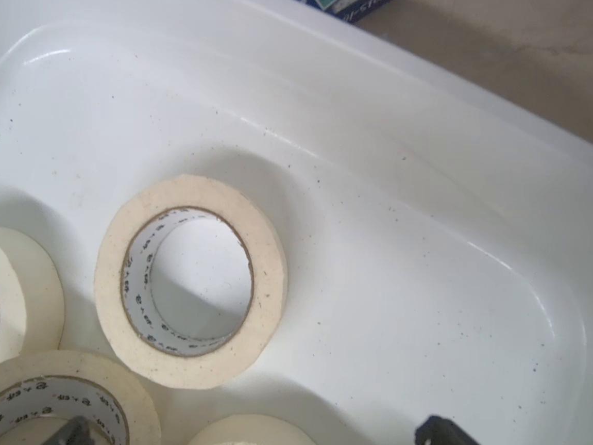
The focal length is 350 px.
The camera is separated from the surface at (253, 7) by 17 cm.
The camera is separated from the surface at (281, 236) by 23 cm.
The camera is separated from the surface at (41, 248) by 23 cm.
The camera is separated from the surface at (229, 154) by 24 cm.
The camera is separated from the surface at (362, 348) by 22 cm.
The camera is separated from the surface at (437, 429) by 10 cm.
